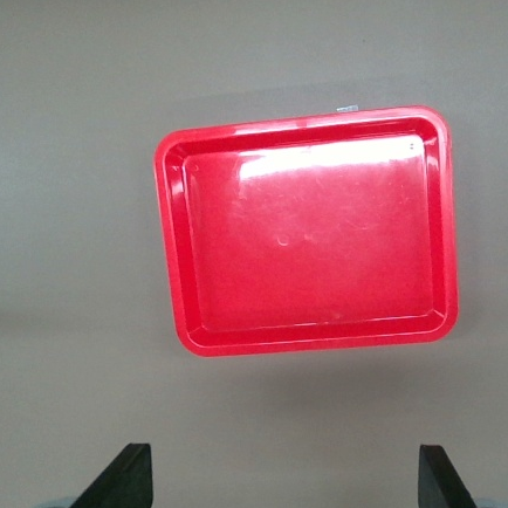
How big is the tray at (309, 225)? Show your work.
Actual span ≈ 33.2 cm
Edge pixels: (165, 244), (453, 221)
Span in pixels = sqrt((453 - 165)^2 + (244 - 221)^2) = 289 px
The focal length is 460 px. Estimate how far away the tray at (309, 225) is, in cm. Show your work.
Depth = focal length * actual span / span in pixels = 460 * 33.2 / 289 = 52.8 cm
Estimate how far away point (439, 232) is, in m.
0.52
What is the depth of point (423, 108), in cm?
49.1
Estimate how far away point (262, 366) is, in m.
0.58
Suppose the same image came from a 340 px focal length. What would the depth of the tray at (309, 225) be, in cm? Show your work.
Depth = focal length * actual span / span in pixels = 340 * 33.2 / 289 = 39.1 cm
